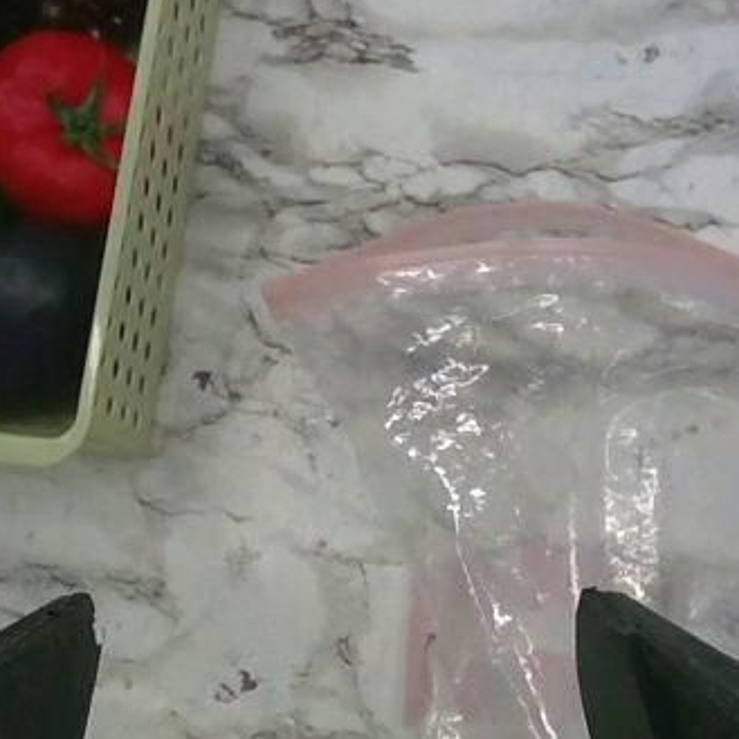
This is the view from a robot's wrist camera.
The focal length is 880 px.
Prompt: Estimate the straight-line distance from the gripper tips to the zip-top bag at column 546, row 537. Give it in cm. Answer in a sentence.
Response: That's about 23.9 centimeters.

